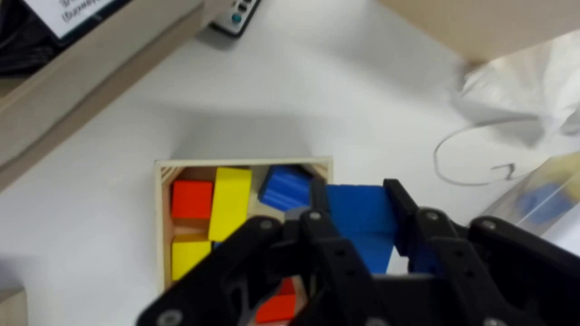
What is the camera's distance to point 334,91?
32.0 cm

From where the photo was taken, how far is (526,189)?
0.360 meters

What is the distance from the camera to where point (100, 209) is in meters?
0.281

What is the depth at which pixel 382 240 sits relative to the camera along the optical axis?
0.145 m

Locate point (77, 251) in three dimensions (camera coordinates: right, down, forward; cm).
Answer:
(-18.0, 7.3, 27.8)

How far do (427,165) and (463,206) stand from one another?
0.063m

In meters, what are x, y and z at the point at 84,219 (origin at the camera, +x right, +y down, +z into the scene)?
(-0.174, 0.047, 0.279)

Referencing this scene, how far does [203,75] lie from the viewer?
29.4 centimetres

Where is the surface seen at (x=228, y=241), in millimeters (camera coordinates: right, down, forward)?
(-21, 26, 110)

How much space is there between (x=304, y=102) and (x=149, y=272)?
0.676 feet

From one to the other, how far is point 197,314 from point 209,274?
14 millimetres

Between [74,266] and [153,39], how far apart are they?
238mm

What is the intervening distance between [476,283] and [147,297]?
284 mm

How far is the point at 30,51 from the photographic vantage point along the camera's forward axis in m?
0.237

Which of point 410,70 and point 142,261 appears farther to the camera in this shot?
point 410,70

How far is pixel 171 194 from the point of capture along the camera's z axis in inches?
10.78

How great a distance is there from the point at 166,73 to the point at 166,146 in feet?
0.209

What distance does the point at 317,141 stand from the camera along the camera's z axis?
319mm

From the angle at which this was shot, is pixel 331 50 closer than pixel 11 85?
No

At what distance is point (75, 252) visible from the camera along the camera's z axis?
0.912 ft

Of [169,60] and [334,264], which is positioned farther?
[169,60]

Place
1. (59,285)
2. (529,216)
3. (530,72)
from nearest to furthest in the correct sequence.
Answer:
(59,285) < (530,72) < (529,216)

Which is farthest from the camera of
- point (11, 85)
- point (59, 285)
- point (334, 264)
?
point (59, 285)
